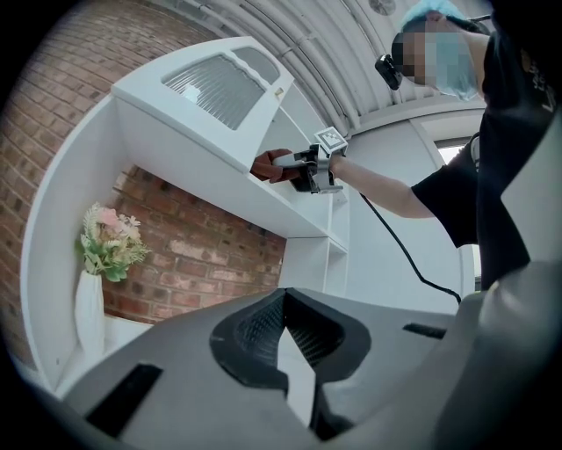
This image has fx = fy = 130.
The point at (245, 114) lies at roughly 9.6 inches from the camera.
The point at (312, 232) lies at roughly 20.7 inches from the camera.
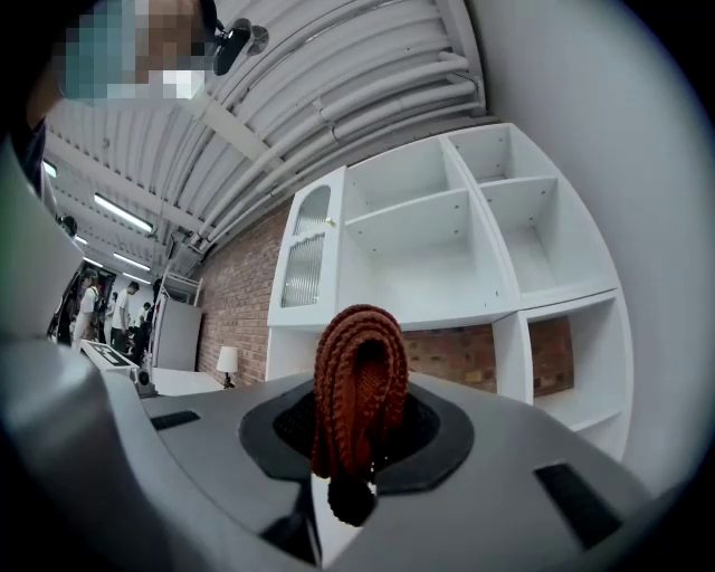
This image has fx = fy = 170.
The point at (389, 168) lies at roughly 25.4 inches from the camera.
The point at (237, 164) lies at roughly 56.8 inches from the camera.
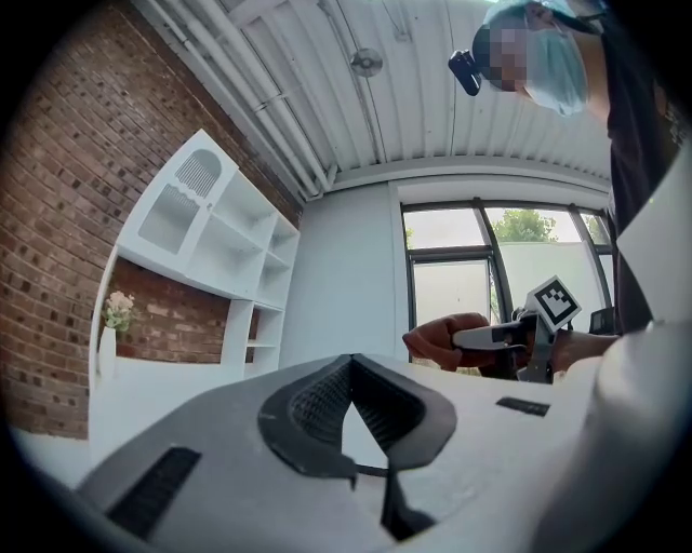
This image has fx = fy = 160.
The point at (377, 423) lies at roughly 2.9 inches from the camera.
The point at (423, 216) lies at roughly 72.2 inches from the camera.
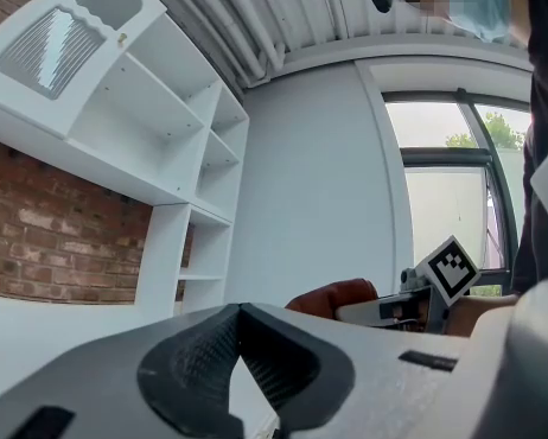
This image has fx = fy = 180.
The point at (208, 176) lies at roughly 37.4 inches from the camera.
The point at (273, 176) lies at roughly 48.7 inches from the camera.
